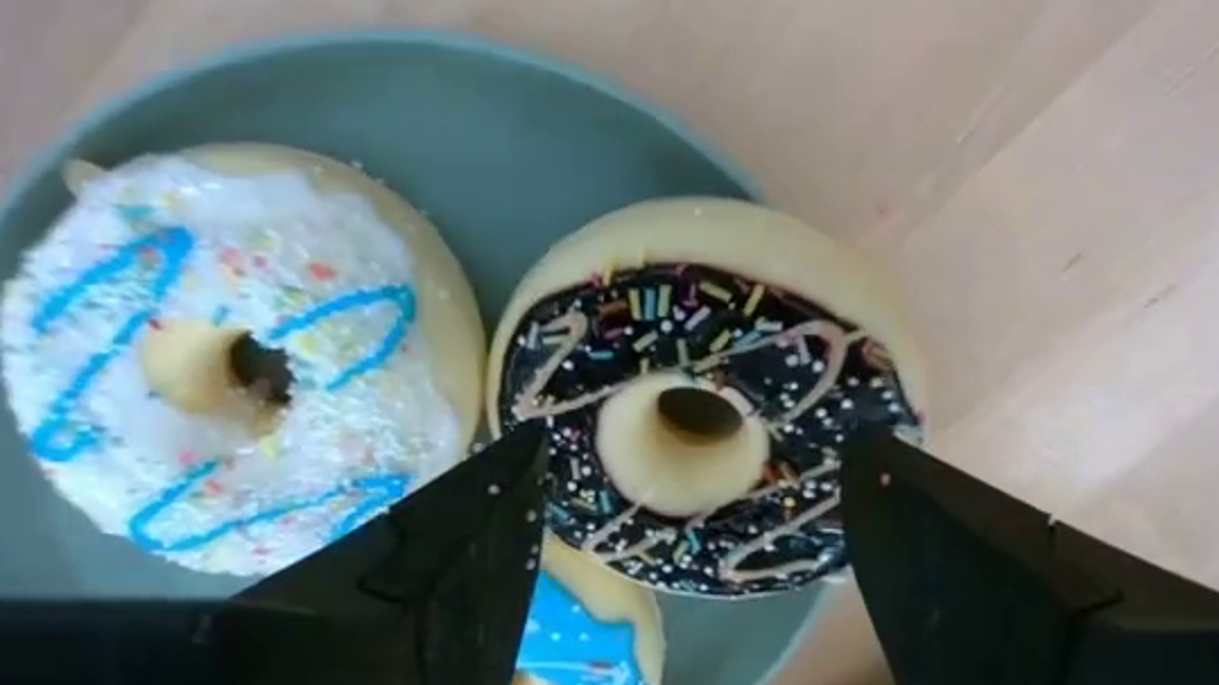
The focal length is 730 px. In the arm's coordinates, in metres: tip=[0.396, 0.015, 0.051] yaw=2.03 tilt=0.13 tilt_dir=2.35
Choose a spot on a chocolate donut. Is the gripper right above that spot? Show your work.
Chocolate donut: pixel (693, 428)
Where the gripper would land: (672, 411)
Error right in the picture ≈ 0.004 m
Error up in the picture ≈ -0.004 m
Picture right, in the arm's axes = (cos(yaw), sin(yaw)) = (cos(2.03), sin(2.03)) = (-0.443, 0.896)
Picture up, in the arm's axes = (-sin(yaw), cos(yaw)) = (-0.896, -0.443)
Move = error right × picture right + error up × picture up = 0.004 × (-0.443, 0.896) + (-0.004) × (-0.896, -0.443) = (0.002, 0.005) m
Target = tip + move = (0.396, 0.015) + (0.002, 0.005) = (0.398, 0.020) m
Length of the move = √(0.002² + 0.005²) = 0.005 m
Lined up (within 0.02 m)? 0.005 < 0.02, so yes
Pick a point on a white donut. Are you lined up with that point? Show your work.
White donut: pixel (236, 360)
Where the gripper would land: (672, 411)
Error right in the picture ≈ -0.077 m
Error up in the picture ≈ 0.006 m
Picture right, in the arm's axes = (cos(yaw), sin(yaw)) = (cos(2.03), sin(2.03)) = (-0.443, 0.896)
Picture up, in the arm's axes = (-sin(yaw), cos(yaw)) = (-0.896, -0.443)
Move = error right × picture right + error up × picture up = -0.077 × (-0.443, 0.896) + 0.006 × (-0.896, -0.443) = (0.029, -0.072) m
Target = tip + move = (0.396, 0.015) + (0.029, -0.072) = (0.425, -0.057) m
Length of the move = √(0.029² + (-0.072)²) = 0.078 m
Lined up (within 0.02 m)? 0.078 ≥ 0.02, so no
